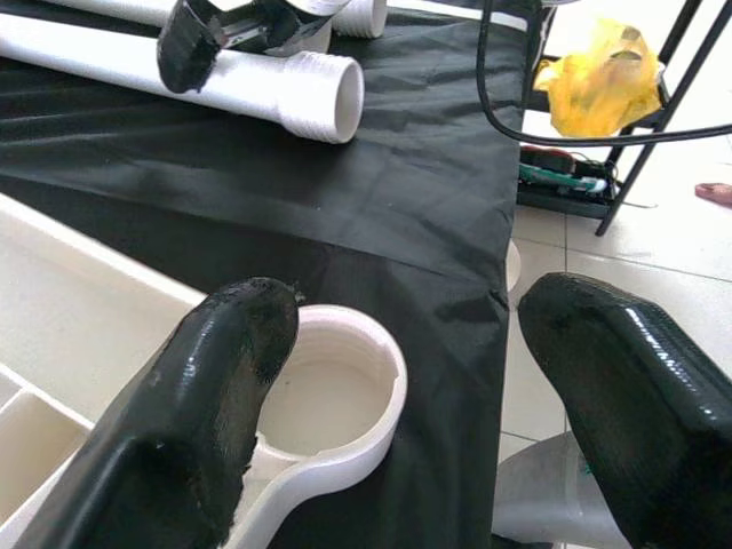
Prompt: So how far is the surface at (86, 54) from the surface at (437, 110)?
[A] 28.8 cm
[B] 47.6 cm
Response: [A]

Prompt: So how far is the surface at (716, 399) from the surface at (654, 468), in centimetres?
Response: 1.2 cm

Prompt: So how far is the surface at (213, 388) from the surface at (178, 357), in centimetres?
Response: 0.7 cm

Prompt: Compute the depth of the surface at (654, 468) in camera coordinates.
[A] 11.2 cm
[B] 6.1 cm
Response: [B]

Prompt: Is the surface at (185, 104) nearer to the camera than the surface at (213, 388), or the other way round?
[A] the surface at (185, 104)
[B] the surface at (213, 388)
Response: [B]

